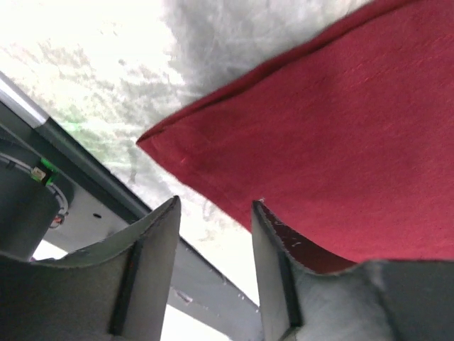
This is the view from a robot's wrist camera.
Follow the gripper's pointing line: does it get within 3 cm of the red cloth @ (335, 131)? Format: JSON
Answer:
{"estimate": false}
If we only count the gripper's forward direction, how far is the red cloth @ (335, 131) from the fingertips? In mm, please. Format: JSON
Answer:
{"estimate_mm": 10}
